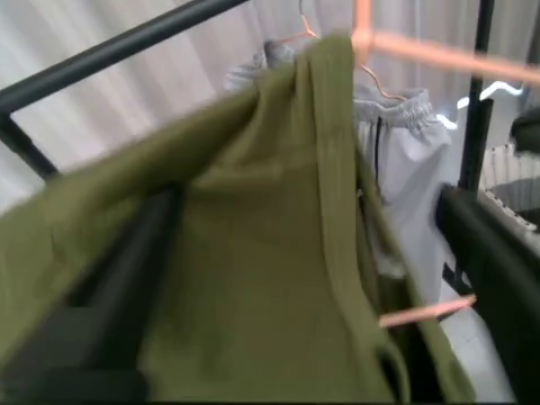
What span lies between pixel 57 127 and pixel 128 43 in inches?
30.78

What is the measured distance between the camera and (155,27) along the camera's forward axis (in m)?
0.422

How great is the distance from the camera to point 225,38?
1050mm

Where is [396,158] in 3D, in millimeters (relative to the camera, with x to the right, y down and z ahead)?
(183, -64, 523)

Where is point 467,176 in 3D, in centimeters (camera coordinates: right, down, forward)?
(46.4, -6.2, 84.5)

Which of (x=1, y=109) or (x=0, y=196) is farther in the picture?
(x=0, y=196)

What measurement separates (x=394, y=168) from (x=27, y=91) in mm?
473

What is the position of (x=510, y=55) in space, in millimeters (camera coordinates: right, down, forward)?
(1132, -693, 1685)

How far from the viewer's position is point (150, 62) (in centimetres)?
102.7

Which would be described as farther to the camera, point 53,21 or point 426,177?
point 53,21

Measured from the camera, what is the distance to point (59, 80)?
1.339 feet

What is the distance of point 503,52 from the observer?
1684 millimetres

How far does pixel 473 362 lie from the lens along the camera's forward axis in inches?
40.66

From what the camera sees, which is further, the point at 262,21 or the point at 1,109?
the point at 262,21

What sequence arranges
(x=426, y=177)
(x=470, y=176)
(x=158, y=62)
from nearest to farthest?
(x=426, y=177) < (x=470, y=176) < (x=158, y=62)

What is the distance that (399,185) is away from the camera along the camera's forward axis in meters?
0.551

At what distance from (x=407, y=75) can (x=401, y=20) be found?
25.2 centimetres

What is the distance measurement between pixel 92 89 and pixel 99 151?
0.193 metres

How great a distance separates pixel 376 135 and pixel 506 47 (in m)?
1.627

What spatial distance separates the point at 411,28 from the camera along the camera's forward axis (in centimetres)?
135.4

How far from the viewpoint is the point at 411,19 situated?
1328 mm

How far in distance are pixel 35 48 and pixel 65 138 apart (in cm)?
27.5

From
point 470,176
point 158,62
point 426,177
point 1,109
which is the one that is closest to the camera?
point 1,109
